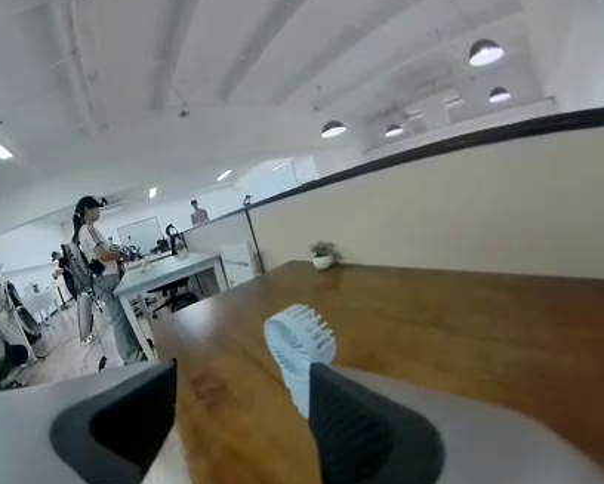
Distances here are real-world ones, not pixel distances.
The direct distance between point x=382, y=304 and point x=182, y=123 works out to 4.8 m.
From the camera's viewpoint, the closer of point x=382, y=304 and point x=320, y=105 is point x=382, y=304.
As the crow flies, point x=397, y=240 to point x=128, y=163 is 4.6 m.
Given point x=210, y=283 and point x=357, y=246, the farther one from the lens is point x=210, y=283.
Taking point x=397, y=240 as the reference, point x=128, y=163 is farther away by 2.6 m.
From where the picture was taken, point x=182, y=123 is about 3.7 m away.
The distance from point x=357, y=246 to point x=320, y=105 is 5.8 m.
